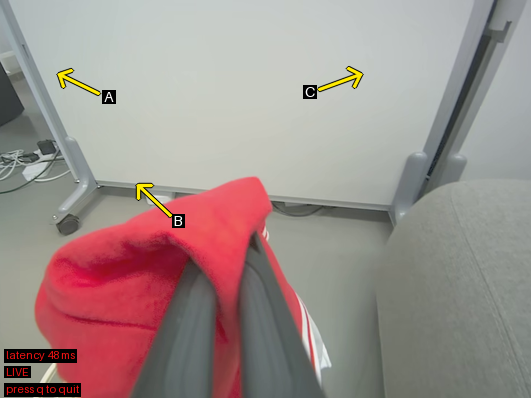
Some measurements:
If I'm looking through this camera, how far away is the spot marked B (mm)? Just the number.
843
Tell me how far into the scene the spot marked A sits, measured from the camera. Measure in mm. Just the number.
630
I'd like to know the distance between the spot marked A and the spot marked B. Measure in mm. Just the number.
377
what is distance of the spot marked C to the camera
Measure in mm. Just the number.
561
